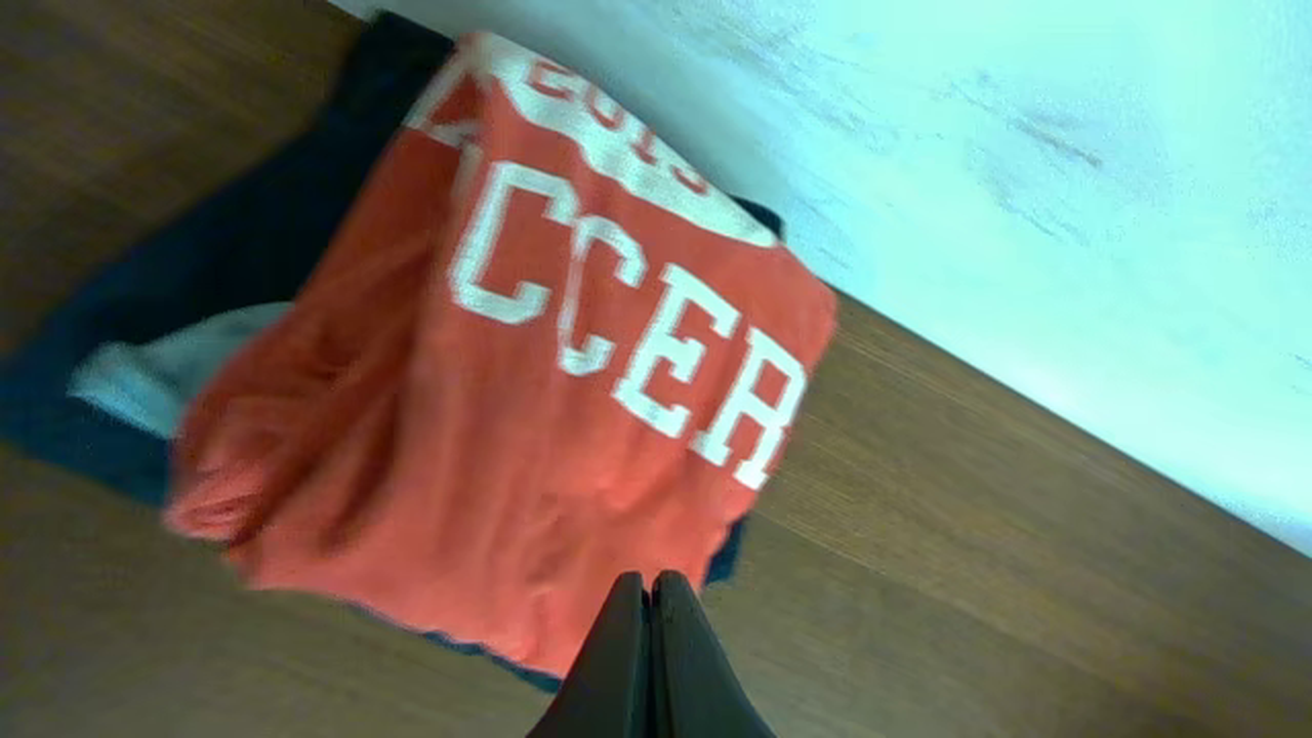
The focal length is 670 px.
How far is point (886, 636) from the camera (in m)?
0.38
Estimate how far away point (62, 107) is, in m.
0.30
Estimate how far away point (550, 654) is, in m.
0.23
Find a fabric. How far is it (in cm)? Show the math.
Position in the image: (488, 433)
Endpoints: (363, 606), (689, 166)
Apparent size = sqrt((689 - 363)^2 + (606 - 166)^2) = 548 px
Actual size: about 19.4 cm
Distance from the camera = focal length * actual size / apparent size = 670 * 19.4 / 548 = 23.7 cm
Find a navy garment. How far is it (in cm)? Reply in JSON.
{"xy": [230, 257], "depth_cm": 26.9}
